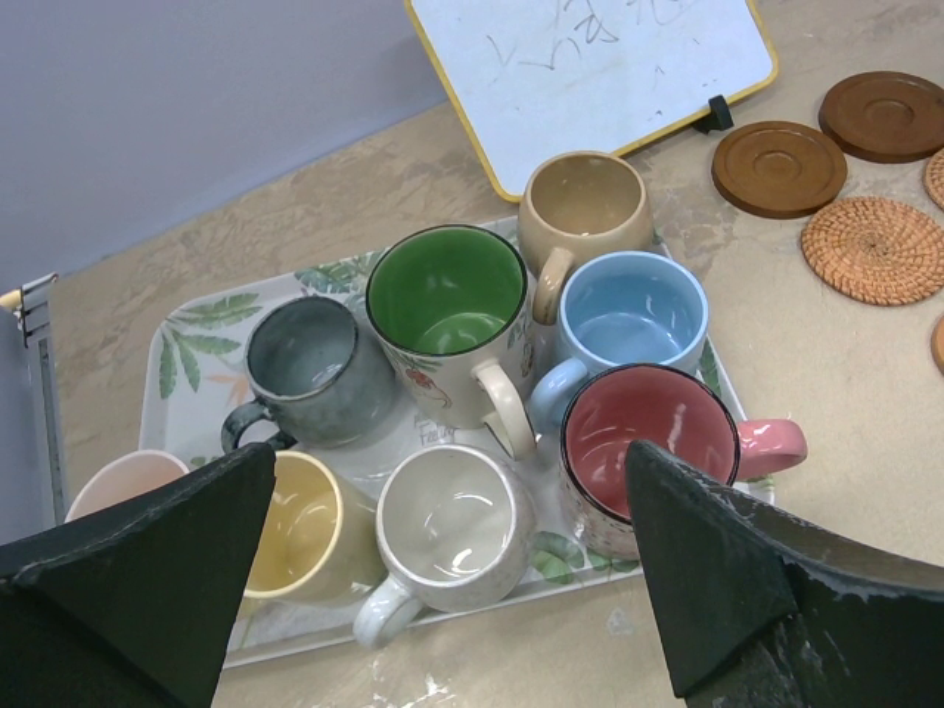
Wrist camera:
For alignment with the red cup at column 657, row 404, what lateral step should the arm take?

right by 109 mm

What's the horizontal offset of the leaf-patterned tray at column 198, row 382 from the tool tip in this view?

left by 230 mm

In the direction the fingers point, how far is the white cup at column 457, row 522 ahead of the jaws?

99 mm

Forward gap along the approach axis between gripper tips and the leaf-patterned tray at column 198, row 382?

234 mm

